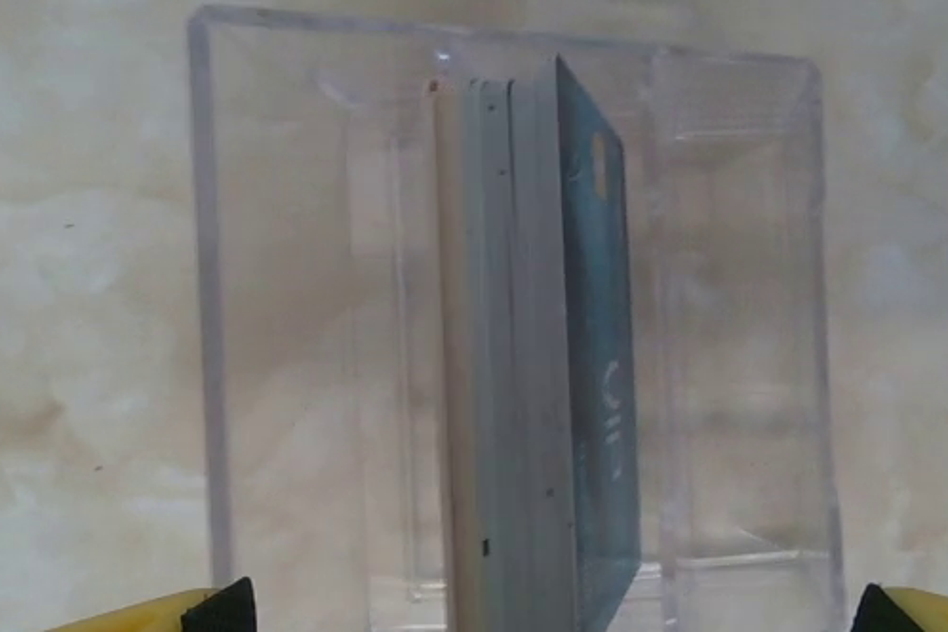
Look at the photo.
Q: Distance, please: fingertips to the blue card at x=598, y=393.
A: 35 mm
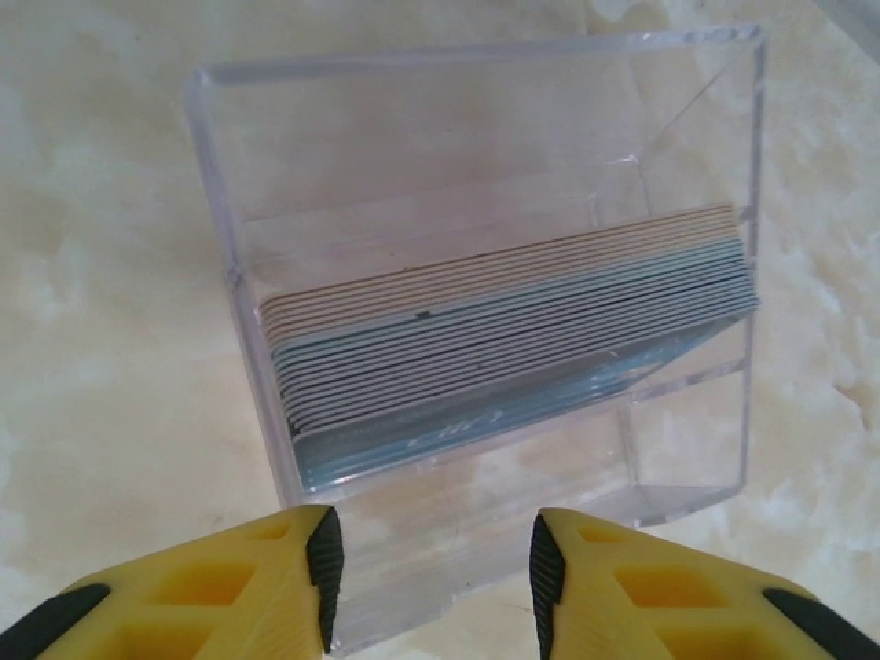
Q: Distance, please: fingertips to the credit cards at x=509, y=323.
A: 38 mm
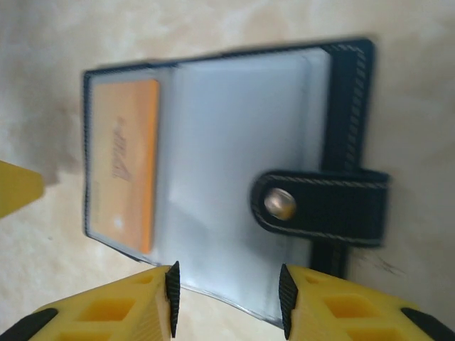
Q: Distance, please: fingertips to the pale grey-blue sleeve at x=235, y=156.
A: 46 mm
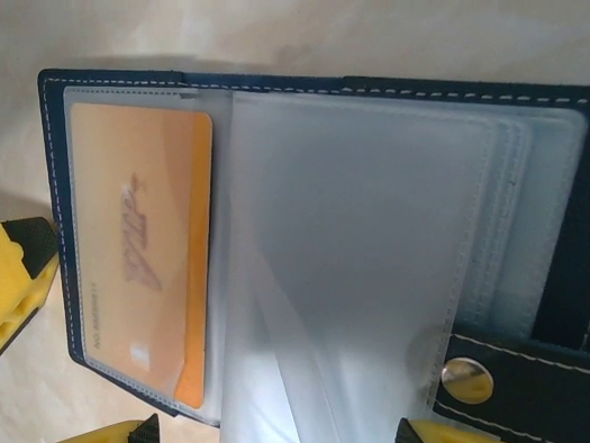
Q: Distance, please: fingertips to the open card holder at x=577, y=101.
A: 85 mm
